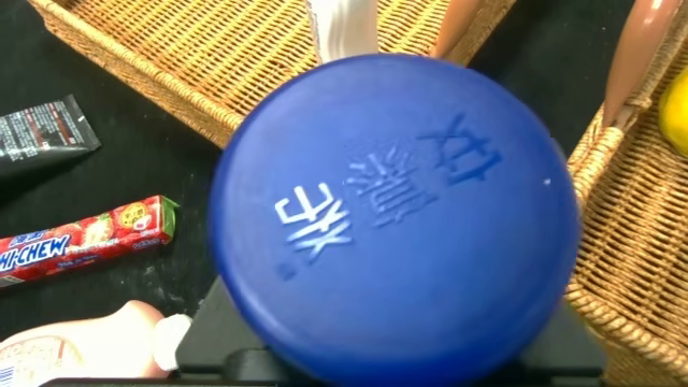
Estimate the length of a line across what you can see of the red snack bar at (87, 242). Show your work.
Actual span ≈ 2.8 cm
Endpoints: (81, 220), (92, 261)
Span in the image = √((92 − 81)² + (261 − 220)²) = 42 px
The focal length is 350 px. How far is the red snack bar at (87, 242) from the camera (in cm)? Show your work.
Distance = focal length × actual span / span in the image = 350 × 2.8 / 42 = 23.3 cm
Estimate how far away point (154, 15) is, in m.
0.34
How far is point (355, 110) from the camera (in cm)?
6.3
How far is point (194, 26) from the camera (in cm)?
32.0
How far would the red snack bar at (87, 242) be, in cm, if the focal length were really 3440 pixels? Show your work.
Distance = focal length × actual span / span in the image = 3440 × 2.8 / 42 = 229.3 cm
